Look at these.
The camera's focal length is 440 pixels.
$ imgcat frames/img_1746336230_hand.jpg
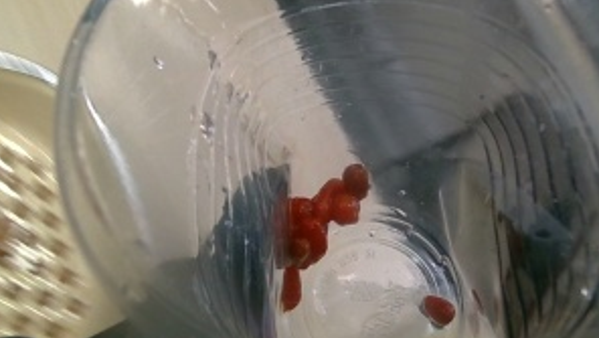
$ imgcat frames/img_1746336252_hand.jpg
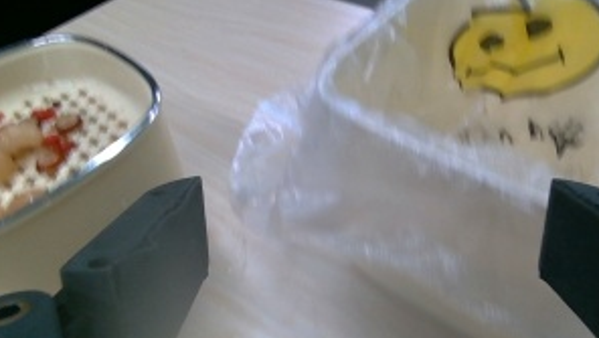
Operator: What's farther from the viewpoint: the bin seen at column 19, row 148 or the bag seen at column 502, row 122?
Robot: Looks like the bag.
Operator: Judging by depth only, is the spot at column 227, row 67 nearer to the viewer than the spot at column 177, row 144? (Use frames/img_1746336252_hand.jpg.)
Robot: no
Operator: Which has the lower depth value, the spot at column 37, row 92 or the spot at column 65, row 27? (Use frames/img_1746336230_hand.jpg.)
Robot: The spot at column 37, row 92 is the nearer one.
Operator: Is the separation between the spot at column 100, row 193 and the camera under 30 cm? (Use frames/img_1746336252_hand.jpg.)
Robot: yes
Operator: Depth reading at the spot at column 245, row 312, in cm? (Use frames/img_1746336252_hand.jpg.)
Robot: 30 cm from the camera.
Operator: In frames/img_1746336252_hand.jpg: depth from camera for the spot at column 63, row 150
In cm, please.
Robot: 26 cm or so.
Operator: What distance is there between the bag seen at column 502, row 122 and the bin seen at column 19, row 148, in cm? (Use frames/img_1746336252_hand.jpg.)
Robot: Approximately 31 cm.
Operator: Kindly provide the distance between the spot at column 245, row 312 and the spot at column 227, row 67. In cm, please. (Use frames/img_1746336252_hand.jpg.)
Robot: Approximately 28 cm.
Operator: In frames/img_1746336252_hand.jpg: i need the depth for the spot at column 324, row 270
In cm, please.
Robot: 31 cm from the camera.
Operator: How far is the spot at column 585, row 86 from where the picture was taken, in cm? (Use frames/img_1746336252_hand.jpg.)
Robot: 26 cm.
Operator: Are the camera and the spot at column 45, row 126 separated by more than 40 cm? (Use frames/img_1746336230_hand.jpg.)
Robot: no
